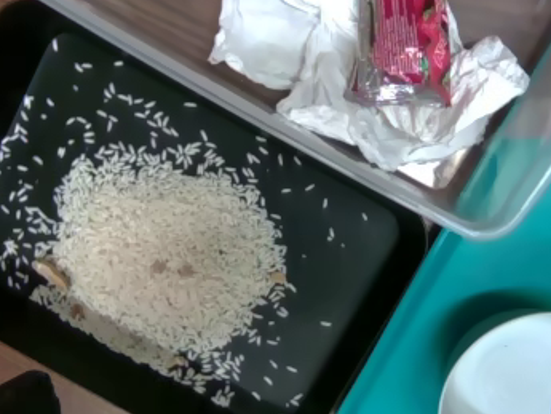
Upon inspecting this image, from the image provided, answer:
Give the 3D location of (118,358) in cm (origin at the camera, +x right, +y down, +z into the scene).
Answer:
(-10.2, 9.9, 34.4)

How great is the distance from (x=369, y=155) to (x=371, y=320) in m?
0.11

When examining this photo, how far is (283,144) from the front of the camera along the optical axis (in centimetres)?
31.8

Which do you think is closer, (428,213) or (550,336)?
(428,213)

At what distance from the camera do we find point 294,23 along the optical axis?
29.8cm

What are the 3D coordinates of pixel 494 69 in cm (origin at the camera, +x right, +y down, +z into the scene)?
(11.2, -7.0, 25.9)

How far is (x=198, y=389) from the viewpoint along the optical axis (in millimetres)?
342

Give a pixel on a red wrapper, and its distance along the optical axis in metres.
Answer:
(401, 8), 0.258 metres

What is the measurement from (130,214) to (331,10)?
0.17m

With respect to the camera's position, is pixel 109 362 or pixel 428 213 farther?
pixel 109 362

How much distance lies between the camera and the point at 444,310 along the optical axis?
31.7cm

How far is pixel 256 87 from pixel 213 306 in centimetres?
13.9

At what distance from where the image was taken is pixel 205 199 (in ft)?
1.07

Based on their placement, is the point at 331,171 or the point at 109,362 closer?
the point at 331,171

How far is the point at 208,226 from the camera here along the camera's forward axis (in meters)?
0.33

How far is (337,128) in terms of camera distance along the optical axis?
265 mm

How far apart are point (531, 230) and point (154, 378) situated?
25.7 cm

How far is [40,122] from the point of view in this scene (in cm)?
33.3
